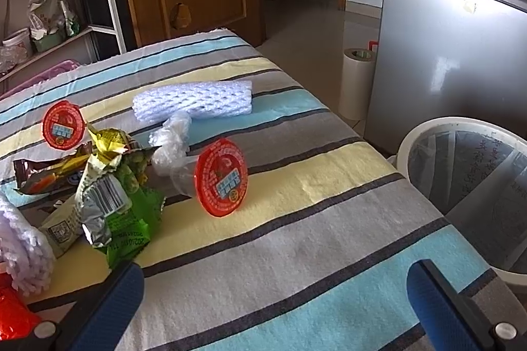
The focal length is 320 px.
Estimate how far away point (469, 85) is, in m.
0.67
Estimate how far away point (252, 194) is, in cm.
21.5
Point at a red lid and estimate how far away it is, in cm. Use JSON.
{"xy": [220, 176], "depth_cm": 19.1}
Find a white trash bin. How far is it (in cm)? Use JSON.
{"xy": [485, 178], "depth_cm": 36.7}
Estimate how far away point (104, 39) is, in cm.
111.5
